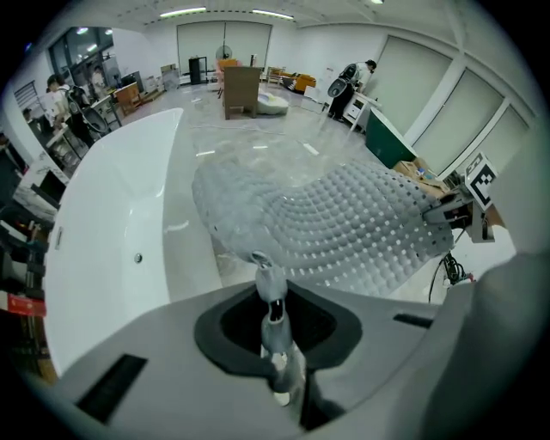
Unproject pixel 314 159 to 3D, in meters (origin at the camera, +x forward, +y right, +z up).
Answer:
(1.418, 0.468, 0.696)

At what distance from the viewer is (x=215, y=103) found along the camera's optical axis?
6.540 ft

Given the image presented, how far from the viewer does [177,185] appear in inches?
15.59

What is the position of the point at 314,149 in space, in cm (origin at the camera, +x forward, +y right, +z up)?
(154.6, 53.3, 91.1)

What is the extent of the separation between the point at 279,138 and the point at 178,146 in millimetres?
1377

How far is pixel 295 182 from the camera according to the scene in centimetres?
117.1

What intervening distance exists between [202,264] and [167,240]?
0.263 meters

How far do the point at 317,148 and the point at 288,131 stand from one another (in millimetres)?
499

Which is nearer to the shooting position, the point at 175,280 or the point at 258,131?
the point at 175,280

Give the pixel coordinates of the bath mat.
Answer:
(344, 228)

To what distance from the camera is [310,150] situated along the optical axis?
1498 mm

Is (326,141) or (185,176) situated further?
(326,141)

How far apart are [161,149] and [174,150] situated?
0.169 ft

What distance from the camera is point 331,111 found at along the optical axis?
255.5 cm

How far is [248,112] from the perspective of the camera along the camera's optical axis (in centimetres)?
186.5

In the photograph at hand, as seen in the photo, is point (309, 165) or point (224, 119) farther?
point (224, 119)

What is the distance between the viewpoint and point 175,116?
0.496 m

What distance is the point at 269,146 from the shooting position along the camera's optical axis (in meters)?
1.392
